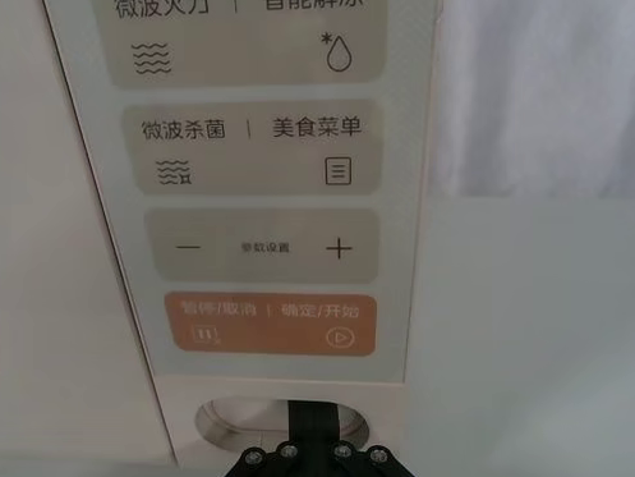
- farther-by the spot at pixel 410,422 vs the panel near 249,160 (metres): 0.104
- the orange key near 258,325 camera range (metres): 0.140
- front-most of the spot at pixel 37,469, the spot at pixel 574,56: spot at pixel 37,469
